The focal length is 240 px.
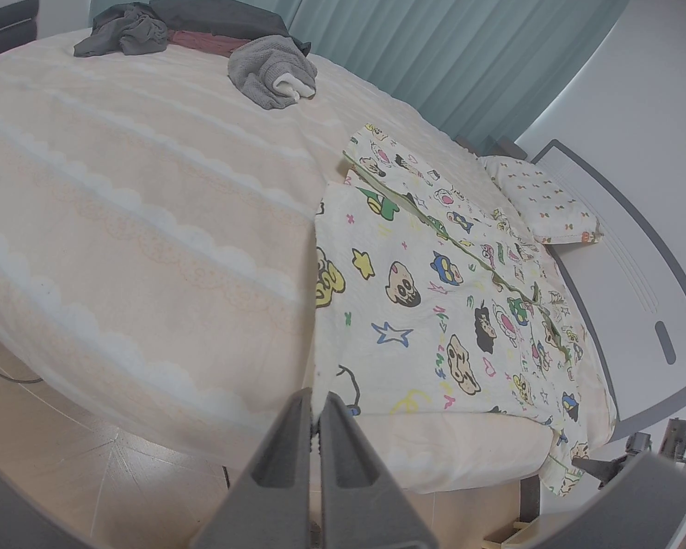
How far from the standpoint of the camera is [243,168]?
0.614ft

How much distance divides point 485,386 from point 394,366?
4.20 inches

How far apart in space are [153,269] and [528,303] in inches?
19.82

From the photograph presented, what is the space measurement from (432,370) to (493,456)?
13.4 centimetres

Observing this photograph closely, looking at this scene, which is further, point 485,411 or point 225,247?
point 485,411

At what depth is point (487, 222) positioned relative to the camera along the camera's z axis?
0.472m

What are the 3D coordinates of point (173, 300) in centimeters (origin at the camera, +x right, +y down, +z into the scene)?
(-8.7, 1.4, 10.6)

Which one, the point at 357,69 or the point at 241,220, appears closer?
the point at 241,220

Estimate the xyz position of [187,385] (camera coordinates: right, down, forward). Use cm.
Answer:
(-7.4, 5.4, 9.5)

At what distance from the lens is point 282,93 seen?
30.8 centimetres

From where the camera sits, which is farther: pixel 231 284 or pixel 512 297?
pixel 512 297

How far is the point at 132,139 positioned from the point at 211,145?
0.072 m

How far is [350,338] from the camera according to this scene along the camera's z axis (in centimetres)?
12.9

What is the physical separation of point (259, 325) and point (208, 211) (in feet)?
0.285

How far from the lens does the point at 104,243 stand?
0.095m

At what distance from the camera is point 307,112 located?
0.339 m

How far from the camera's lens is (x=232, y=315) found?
0.119m

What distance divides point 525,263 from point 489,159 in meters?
0.961

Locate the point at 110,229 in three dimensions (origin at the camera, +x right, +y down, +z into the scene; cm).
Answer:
(-13.4, -2.6, 10.0)

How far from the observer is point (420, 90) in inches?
50.21

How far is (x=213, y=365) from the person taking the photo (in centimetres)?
10.4

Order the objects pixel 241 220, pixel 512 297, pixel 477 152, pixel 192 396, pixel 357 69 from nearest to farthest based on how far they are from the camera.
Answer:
pixel 192 396 < pixel 241 220 < pixel 512 297 < pixel 357 69 < pixel 477 152

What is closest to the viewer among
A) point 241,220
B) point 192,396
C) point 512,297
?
point 192,396
